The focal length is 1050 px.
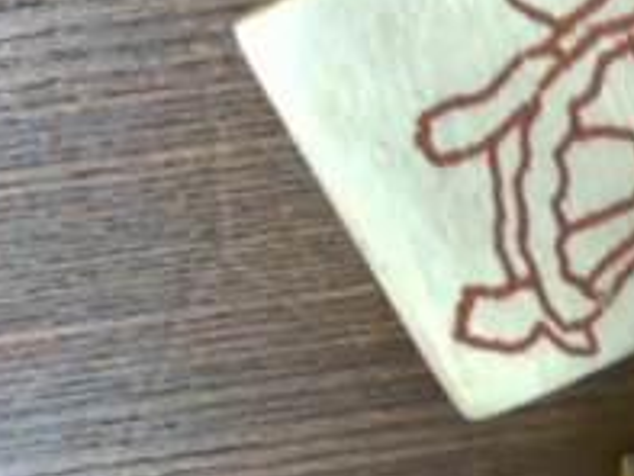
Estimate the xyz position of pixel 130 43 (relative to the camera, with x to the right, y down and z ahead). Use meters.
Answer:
(-0.015, -0.016, 0.094)

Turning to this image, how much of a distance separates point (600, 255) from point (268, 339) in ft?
0.15

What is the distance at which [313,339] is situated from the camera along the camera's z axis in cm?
10.2

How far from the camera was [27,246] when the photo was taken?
0.10 metres

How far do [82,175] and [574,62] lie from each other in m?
0.05

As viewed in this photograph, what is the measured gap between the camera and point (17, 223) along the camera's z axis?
101mm

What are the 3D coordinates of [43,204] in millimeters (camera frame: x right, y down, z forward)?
(-23, -3, 100)

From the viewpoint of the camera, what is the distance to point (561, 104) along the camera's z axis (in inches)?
2.42

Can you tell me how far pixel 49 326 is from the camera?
104 mm

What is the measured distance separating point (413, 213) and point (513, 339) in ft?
0.04

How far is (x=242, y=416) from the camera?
0.346 ft

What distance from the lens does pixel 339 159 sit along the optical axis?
0.212 ft

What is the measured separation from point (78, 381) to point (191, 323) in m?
0.01

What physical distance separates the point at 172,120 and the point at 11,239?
0.02 meters

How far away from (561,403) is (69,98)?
2.07 inches

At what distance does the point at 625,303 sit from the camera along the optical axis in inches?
2.56

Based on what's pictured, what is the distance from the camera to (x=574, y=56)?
0.06 meters

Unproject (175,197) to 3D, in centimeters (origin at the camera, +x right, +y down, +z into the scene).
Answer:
(-1.2, -0.3, 9.9)
